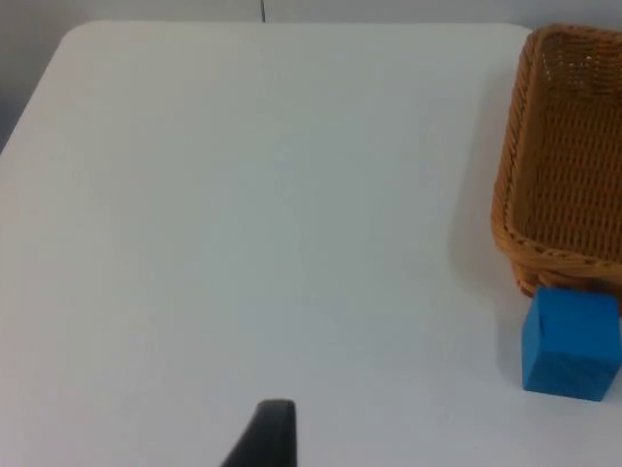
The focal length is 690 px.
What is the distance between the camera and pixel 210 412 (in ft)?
1.456

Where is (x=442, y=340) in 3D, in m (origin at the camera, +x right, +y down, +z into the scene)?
(0.091, 0.074, 0.478)

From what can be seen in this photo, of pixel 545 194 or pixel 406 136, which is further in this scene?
pixel 406 136

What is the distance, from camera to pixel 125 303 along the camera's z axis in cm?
50.5

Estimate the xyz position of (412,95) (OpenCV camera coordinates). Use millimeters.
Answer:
(98, -132, 670)

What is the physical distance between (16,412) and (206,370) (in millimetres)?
122

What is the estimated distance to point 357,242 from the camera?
1.779 ft

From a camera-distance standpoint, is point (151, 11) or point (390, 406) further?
point (151, 11)

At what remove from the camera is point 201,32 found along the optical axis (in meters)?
0.755

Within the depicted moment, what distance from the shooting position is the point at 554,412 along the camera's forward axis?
43.9cm

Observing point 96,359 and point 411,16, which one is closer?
point 96,359

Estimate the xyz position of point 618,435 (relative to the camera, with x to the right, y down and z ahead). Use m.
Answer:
(0.189, 0.125, 0.427)

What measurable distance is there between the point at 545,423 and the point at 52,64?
0.577 metres

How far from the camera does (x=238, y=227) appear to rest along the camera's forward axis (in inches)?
21.86

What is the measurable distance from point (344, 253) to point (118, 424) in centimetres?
20.5

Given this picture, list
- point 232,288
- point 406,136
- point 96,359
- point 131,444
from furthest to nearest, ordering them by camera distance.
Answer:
point 406,136, point 232,288, point 96,359, point 131,444

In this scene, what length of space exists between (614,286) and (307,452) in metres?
0.221

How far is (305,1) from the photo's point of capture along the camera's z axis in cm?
74.5

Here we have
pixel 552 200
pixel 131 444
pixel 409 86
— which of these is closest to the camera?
pixel 131 444

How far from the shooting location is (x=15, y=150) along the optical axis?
0.626 meters

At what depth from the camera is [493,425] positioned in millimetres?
434

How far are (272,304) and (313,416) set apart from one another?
0.311 feet

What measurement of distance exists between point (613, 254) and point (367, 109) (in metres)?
0.258
